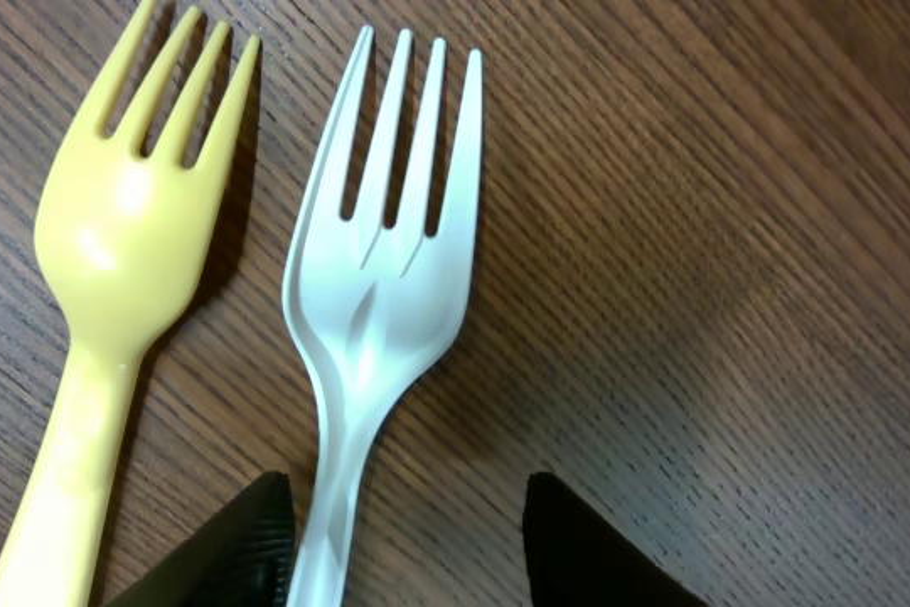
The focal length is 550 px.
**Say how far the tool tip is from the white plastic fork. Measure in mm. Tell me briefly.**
My estimate: 39 mm.

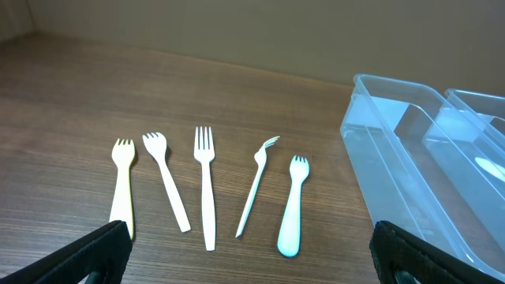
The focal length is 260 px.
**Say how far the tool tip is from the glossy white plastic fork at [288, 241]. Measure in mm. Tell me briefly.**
My estimate: 180 mm.

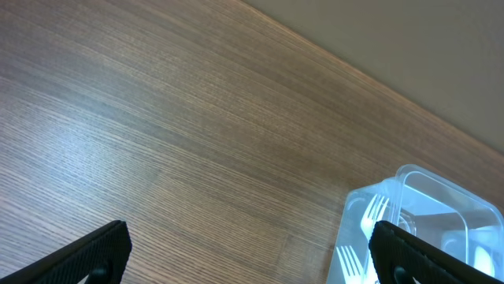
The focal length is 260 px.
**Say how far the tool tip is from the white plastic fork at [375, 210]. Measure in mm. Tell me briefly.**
My estimate: 297 mm.

